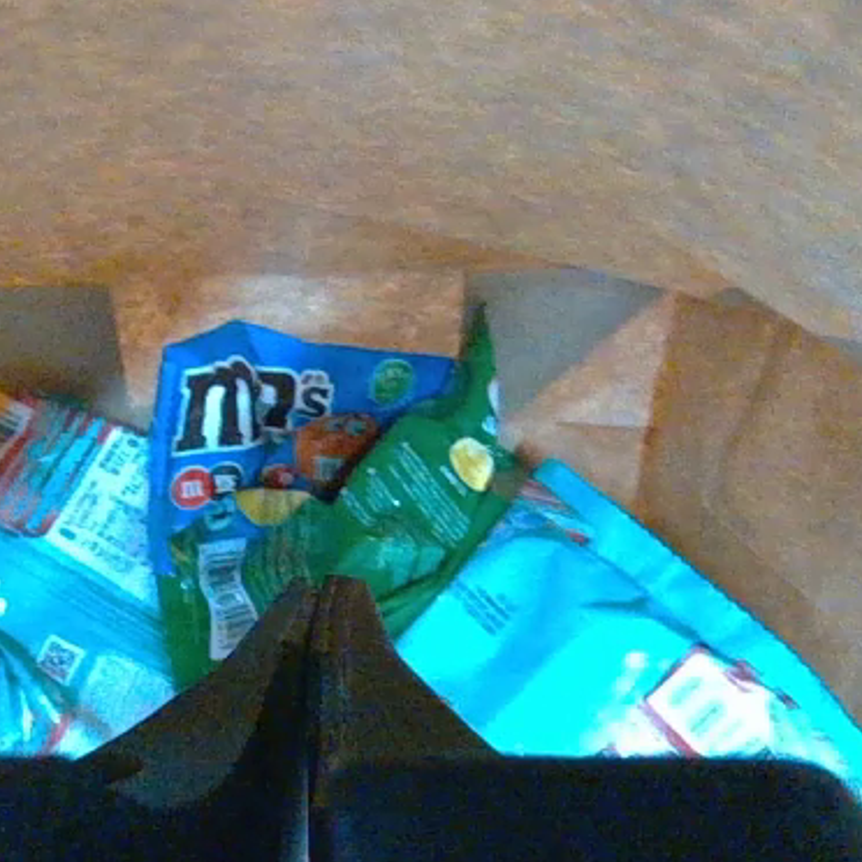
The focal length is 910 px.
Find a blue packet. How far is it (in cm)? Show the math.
Pixel: (267, 413)
Edges: (152, 467), (414, 354)
Span in the image = sqrt((414 - 152)^2 + (467 - 354)^2) = 285 px
True span ≈ 8.4 cm
Depth = focal length * true span / span in the image = 910 * 8.4 / 285 = 26.8 cm
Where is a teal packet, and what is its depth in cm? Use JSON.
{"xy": [19, 578], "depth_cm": 25.2}
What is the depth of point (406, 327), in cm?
27.3
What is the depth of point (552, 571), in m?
0.24
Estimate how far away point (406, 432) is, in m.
0.26
